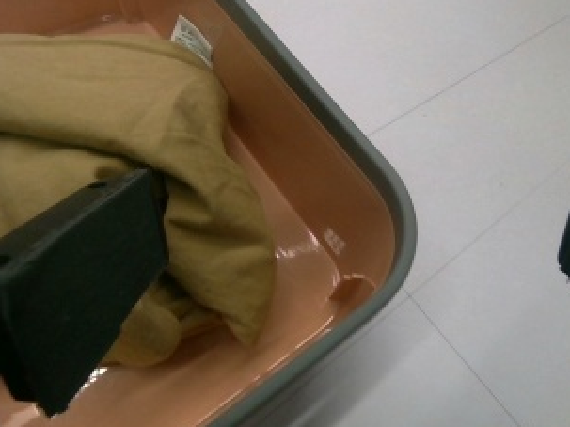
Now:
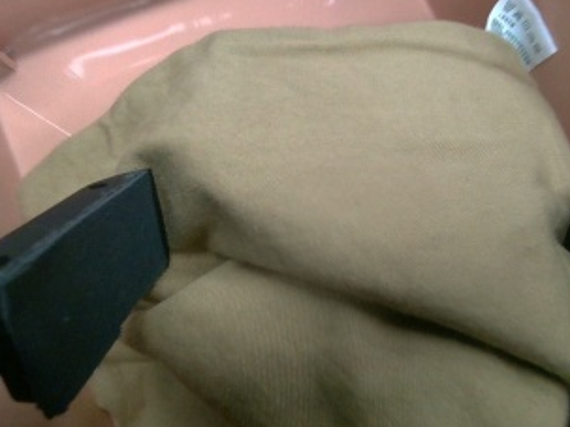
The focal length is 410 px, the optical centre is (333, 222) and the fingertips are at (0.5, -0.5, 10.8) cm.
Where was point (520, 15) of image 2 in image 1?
[191, 33]
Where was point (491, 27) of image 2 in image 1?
[175, 40]
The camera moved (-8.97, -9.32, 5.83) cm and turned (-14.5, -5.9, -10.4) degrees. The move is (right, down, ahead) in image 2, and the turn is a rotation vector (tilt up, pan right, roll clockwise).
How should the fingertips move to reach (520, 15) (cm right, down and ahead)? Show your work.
Same point in image 1: (191, 33)
Lens distortion: small
Corrected for the turn = (191, 33) rotated by (14.5, 5.9, 10.4) degrees = (268, -128)
Disparity in x = 268 - 520 = -252 px
Pixels from centre = 268 - 333 = -65 px
Depth = (focal length · move right - pixels from centre · move ahead) / disparity = (410 · (-8.97) - (-65) · 5.83) / (-252) = (-3677.7 - (-378.95)) / (-252) = -3298.75 / (-252) = 13.1 cm
Right of the camera = (x - centre x) · depth / focal length = (520 - 333) · 13.1 / 410 = 6.0 cm
Down from the camera = (y - centre y) · depth / focal length = (15 - 222) · 13.1 / 410 = -6.6 cm
From the fingertips = (right, down, depth) - fingertips = (6.0, -6.6, 13.1) - (0.5, -0.5, 10.8) = (5.5, -6.1, 2.3) cm
Between the fingers? no
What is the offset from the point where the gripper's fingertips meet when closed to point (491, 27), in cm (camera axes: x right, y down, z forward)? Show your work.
Same point in image 1: (175, 40)
Lens distortion: small
Corrected for the turn = (175, 40) rotated by (14.5, 5.9, 10.4) degrees = (249, -121)
Disparity in x = 249 - 491 = -242 px
Pixels from centre = 249 - 333 = -84 px
Depth = (focal length · move right - pixels from centre · move ahead) / disparity = (410 · (-8.97) - (-84) · 5.83) / (-242) = (-3677.7 - (-489.72)) / (-242) = -3187.98 / (-242) = 13.2 cm
Right of the camera = (x - centre x) · depth / focal length = (491 - 333) · 13.2 / 410 = 5.1 cm
Down from the camera = (y - centre y) · depth / focal length = (27 - 222) · 13.2 / 410 = -6.3 cm
From the fingertips = (right, down, depth) - fingertips = (5.1, -6.3, 13.2) - (0.5, -0.5, 10.8) = (4.6, -5.8, 2.4) cm
Between the fingers? no
